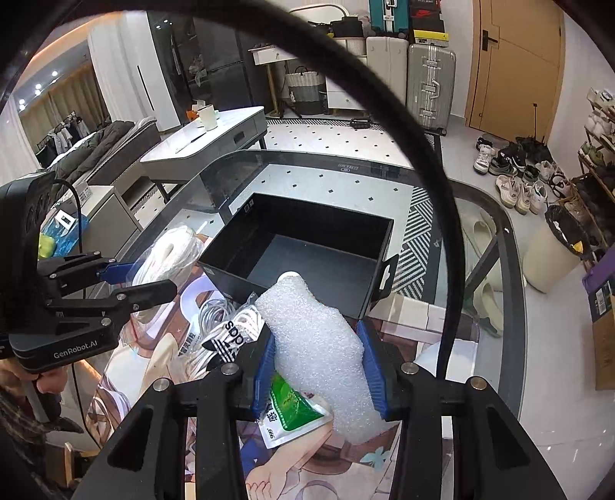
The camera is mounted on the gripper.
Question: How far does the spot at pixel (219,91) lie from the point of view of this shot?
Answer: 1736mm

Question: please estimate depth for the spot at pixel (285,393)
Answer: 193mm

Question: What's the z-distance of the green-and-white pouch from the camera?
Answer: 186mm

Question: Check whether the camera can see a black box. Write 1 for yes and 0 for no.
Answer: 1

